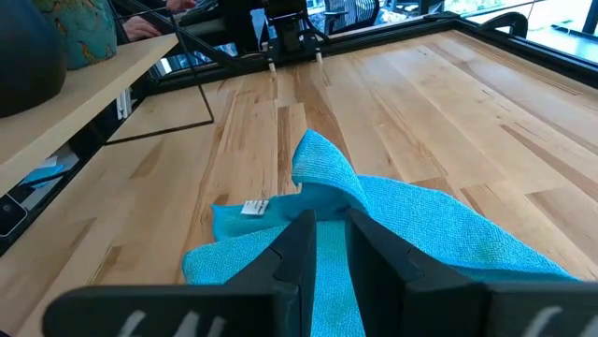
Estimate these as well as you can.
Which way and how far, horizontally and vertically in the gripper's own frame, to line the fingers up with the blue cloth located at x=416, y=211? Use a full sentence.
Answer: In the gripper frame, pointing the fingers straight at the blue cloth located at x=416, y=211 calls for a shift of 7.6 cm right and 5.7 cm down.
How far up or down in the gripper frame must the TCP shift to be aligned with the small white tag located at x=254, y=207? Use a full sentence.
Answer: In the gripper's frame, the vertical correction needed to align with the small white tag located at x=254, y=207 is 8.7 cm down.
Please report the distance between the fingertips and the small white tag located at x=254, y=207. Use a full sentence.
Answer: From the end effector fingertips to the small white tag located at x=254, y=207 it is 20.7 cm.
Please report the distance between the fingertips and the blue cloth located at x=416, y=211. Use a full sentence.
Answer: From the end effector fingertips to the blue cloth located at x=416, y=211 it is 14.8 cm.
